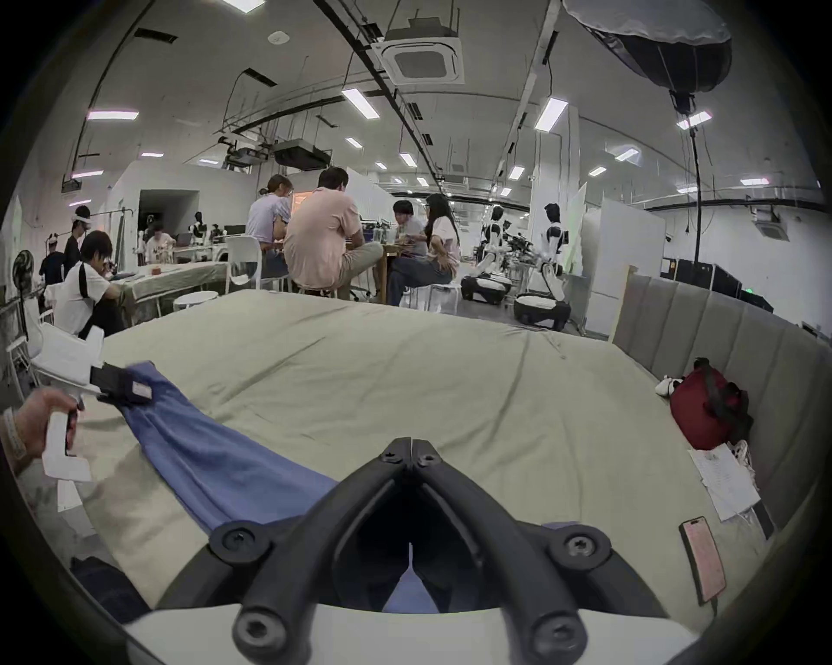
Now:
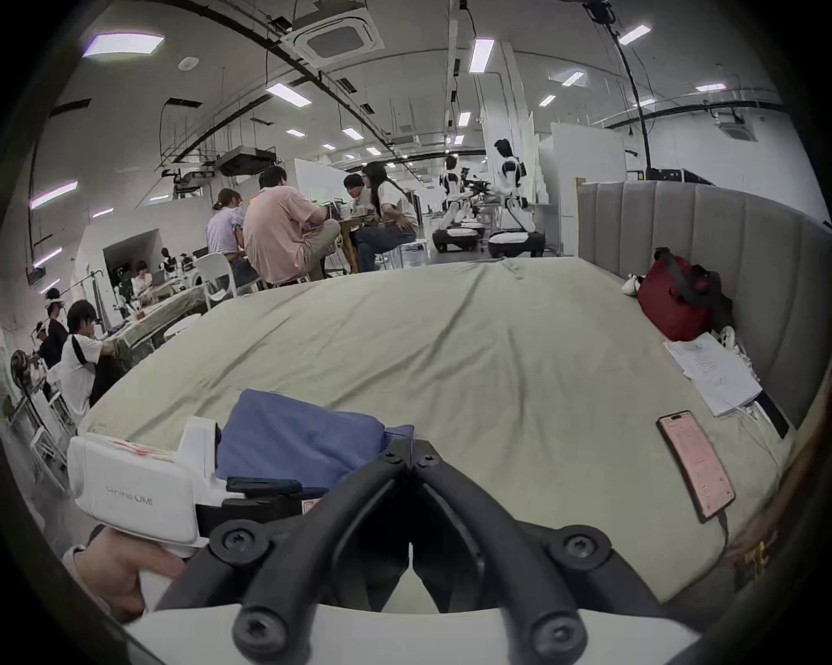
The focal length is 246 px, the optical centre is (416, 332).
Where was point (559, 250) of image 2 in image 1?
[581, 324]
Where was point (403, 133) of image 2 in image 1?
[454, 172]
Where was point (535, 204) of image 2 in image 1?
[568, 274]
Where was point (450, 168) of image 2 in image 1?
[495, 218]
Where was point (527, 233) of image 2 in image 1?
[555, 300]
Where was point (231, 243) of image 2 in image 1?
[268, 232]
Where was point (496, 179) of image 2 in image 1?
[538, 240]
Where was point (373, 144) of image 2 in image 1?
[423, 175]
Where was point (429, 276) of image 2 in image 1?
[474, 332]
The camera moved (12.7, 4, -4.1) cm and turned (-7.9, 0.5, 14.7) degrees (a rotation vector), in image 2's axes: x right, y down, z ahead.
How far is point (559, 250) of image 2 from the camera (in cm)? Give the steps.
In image 1: (581, 324)
Lens distortion: too large to triangulate
Estimated depth: about 270.5 cm
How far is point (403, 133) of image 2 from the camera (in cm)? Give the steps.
In image 1: (454, 172)
Lens distortion: too large to triangulate
Estimated depth: about 621.8 cm
